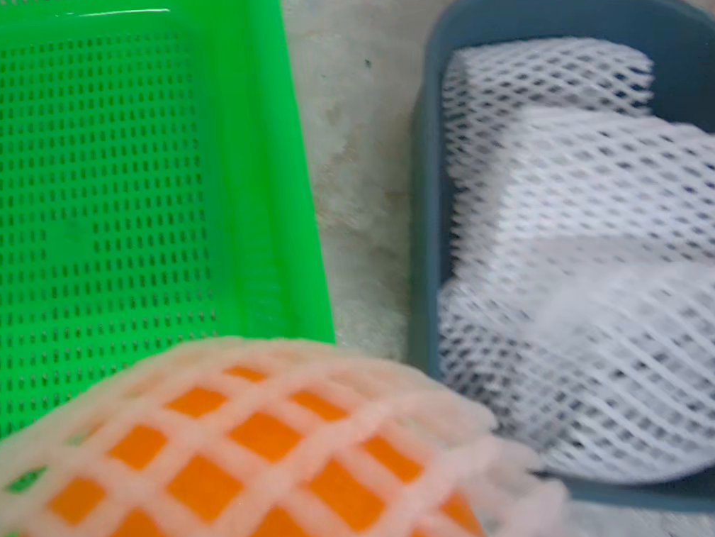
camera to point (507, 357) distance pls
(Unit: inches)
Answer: ~10.2 in
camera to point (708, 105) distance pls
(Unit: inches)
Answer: ~12.0 in
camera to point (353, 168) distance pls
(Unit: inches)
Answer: ~12.2 in
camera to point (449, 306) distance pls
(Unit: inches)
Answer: ~10.3 in
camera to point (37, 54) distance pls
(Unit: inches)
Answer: ~11.0 in
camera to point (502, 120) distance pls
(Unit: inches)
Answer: ~11.4 in
